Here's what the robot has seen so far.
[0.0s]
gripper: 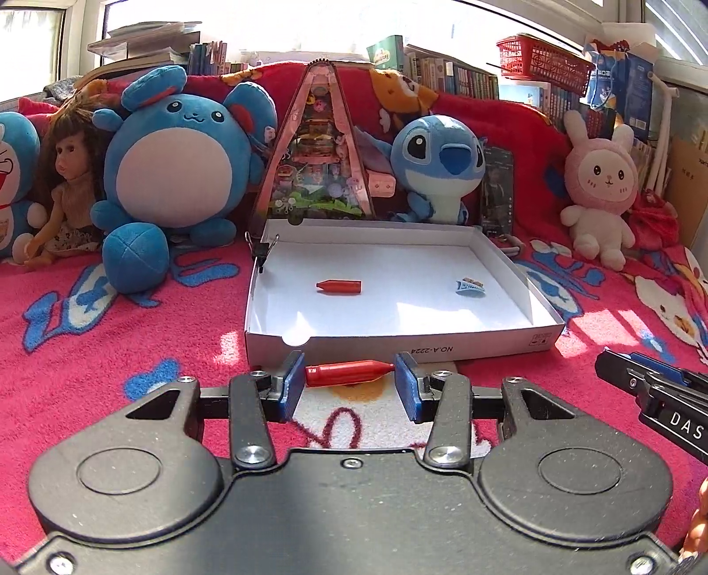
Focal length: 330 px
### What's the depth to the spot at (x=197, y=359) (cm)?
24.5 cm

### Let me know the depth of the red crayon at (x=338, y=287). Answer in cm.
34.1 cm

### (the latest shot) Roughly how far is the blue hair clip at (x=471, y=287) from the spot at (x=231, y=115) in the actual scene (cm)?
37.7 cm

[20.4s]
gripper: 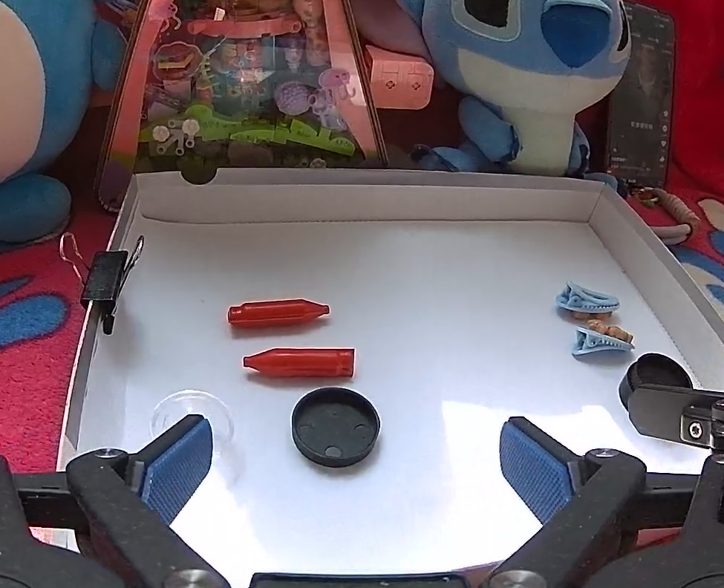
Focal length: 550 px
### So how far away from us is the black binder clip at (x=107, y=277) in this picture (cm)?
21.4 cm

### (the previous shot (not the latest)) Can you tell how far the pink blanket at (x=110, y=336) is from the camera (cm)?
24.6 cm

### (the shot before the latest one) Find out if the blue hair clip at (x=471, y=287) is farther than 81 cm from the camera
no

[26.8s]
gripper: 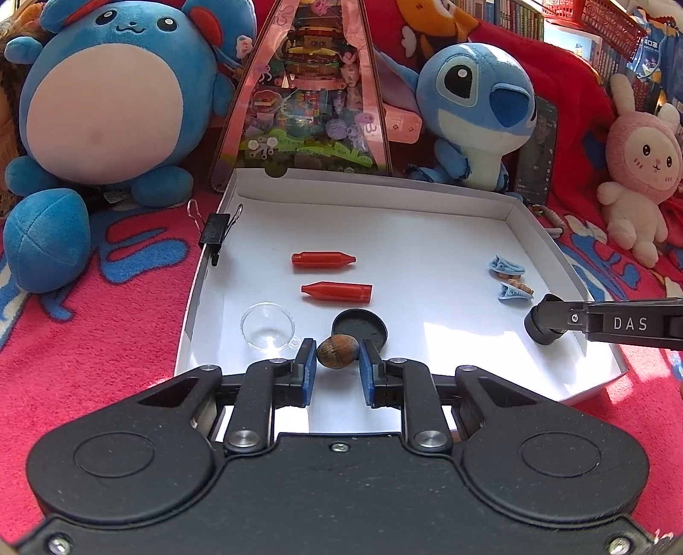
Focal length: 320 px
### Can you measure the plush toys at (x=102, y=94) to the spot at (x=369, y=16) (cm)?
28.7 cm

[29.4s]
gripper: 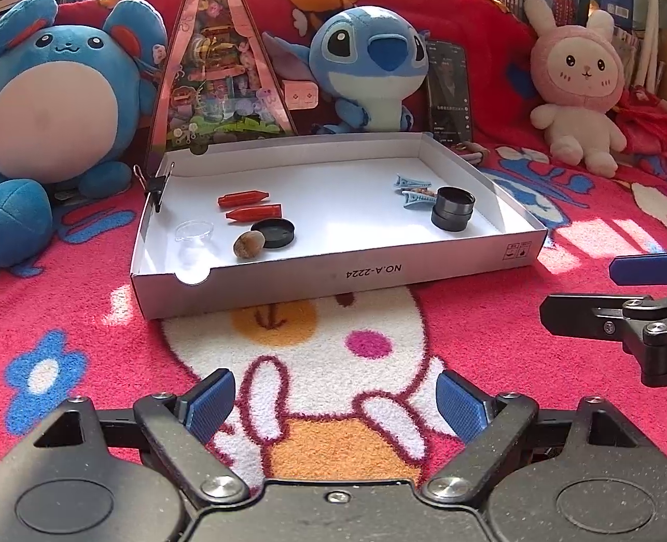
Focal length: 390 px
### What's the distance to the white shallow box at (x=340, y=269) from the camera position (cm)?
23.6 cm

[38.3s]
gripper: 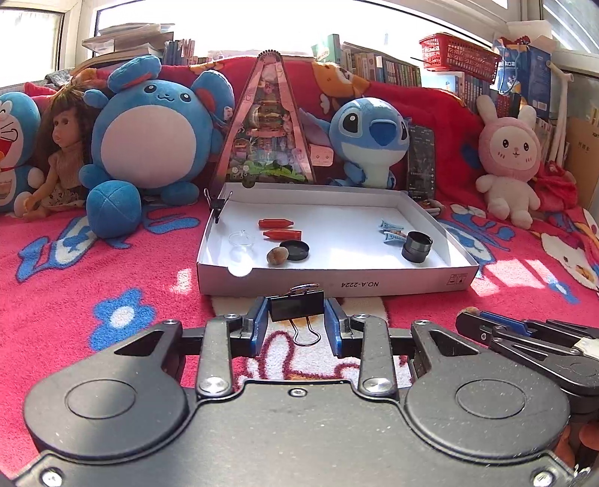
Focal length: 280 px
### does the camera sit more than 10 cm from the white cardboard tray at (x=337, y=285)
yes

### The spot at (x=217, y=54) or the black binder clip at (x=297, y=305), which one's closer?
the black binder clip at (x=297, y=305)

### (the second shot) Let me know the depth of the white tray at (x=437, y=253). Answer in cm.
31.2 cm

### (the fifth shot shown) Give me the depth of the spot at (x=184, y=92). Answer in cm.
37.1 cm

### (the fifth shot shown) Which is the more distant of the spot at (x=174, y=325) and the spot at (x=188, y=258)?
the spot at (x=188, y=258)

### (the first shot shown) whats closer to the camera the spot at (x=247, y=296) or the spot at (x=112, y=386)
the spot at (x=112, y=386)

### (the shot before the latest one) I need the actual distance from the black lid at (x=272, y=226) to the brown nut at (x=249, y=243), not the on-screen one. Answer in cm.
4.3 cm

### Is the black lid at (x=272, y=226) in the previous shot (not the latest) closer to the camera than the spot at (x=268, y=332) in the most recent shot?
no

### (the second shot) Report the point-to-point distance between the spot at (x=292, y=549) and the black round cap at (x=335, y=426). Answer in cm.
5.4 cm

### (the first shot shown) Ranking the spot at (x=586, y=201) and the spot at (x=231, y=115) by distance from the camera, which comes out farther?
the spot at (x=586, y=201)

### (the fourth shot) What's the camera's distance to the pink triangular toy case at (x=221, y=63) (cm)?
36.5 cm

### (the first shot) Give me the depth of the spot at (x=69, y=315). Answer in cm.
24.9 cm

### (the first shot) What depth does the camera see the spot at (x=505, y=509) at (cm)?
4.1 cm

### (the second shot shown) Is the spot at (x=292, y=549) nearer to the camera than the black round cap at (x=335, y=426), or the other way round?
the spot at (x=292, y=549)

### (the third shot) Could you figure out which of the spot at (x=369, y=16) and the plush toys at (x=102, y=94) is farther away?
the spot at (x=369, y=16)

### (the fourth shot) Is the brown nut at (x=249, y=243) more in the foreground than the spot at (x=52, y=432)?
no

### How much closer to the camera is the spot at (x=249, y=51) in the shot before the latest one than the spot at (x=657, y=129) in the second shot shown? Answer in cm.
5.8 cm

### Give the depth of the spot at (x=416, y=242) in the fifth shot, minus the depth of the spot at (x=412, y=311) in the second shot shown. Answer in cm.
4.4 cm

